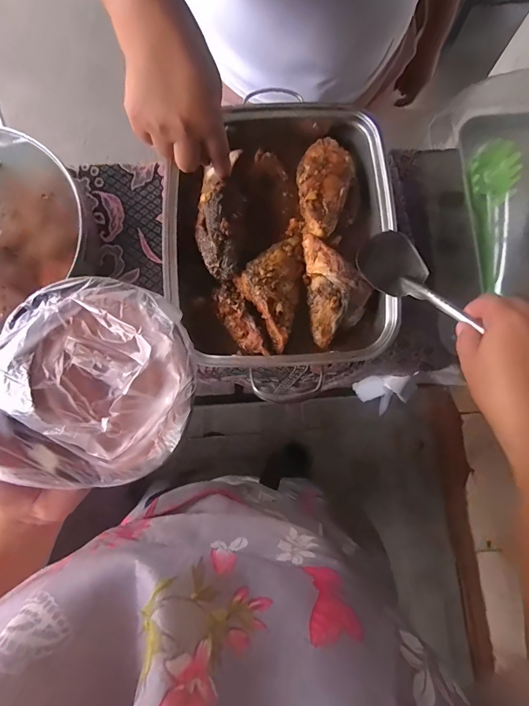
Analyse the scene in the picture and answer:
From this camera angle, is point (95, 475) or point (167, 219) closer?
point (95, 475)

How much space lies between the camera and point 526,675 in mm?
230

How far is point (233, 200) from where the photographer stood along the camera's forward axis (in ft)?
1.55

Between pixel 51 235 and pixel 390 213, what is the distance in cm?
42.2

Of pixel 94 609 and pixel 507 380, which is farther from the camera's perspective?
pixel 507 380

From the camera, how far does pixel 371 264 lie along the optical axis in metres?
0.39

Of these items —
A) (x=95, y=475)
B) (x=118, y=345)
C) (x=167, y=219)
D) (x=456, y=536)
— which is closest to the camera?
(x=118, y=345)

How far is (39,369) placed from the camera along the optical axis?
8.42 inches

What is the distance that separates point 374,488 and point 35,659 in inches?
53.26

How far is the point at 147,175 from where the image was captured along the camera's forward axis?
0.54 metres

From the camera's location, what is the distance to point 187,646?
13.0cm

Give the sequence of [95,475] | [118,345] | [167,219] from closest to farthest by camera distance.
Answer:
[118,345]
[95,475]
[167,219]

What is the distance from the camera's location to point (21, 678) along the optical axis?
0.12 metres

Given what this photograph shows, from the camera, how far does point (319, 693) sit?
0.14 meters

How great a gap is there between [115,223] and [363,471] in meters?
1.18

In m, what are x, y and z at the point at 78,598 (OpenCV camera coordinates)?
(-0.071, 0.093, 0.140)

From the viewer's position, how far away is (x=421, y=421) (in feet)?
4.34

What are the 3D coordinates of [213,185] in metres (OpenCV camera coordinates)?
(-0.063, -0.207, 0.456)

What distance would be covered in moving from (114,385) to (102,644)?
5.35 inches

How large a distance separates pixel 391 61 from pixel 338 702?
29.87 inches

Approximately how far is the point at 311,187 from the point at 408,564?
1.24m

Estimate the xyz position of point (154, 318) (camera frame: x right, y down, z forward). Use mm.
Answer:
(-74, -23, 248)

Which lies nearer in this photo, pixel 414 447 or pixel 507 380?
pixel 507 380
